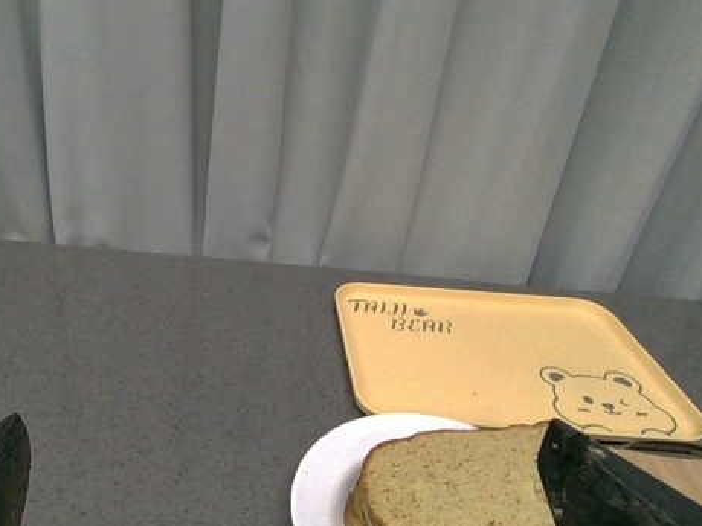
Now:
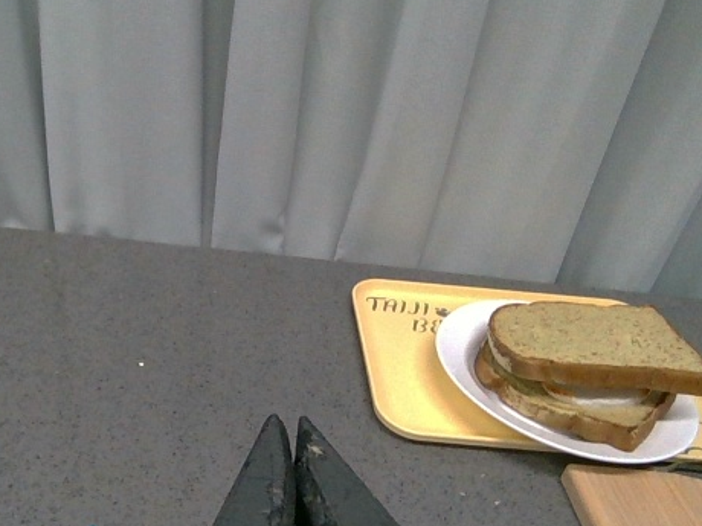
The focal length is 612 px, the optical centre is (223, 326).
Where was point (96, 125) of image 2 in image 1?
[94, 143]
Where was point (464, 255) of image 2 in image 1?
[441, 259]
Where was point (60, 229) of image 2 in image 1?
[60, 241]
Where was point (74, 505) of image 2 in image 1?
[78, 485]
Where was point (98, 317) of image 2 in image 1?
[97, 320]
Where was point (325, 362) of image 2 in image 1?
[310, 357]
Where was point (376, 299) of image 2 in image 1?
[357, 301]
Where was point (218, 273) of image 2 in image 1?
[210, 279]
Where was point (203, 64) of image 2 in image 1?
[193, 85]
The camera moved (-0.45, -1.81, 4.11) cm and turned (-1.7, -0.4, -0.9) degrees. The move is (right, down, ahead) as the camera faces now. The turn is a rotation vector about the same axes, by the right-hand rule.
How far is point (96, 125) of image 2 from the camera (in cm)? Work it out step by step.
In image 1: (94, 143)
Lens distortion: small
Corrected for the turn = (94, 143) rotated by (1.7, 0.4, 0.9) degrees = (100, 121)
Parallax in x = 100 - 96 = 4 px, too small to triangulate
Depth by eye ≈ 63.5 cm
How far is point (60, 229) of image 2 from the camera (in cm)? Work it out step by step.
In image 1: (60, 241)
Lens distortion: small
Corrected for the turn = (60, 241) rotated by (1.7, 0.4, 0.9) degrees = (65, 220)
Parallax in y = 220 - 229 = -9 px, too small to triangulate
Depth by eye ≈ 72.0 cm
